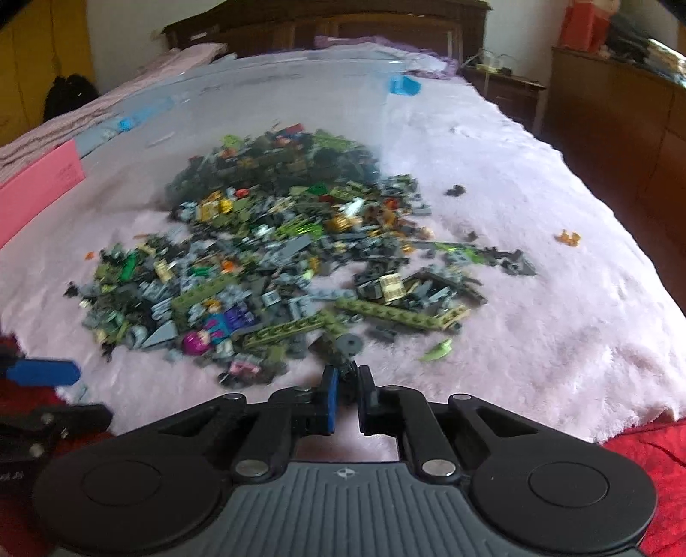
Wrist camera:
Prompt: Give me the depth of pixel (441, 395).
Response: Depth: 6.2 in.

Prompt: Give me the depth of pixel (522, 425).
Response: Depth: 2.7 in.

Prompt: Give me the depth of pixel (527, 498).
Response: Depth: 1.7 in.

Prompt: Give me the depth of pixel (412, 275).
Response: Depth: 8.7 in.

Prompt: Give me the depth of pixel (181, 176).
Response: Depth: 11.1 in.

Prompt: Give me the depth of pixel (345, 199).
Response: Depth: 11.0 in.

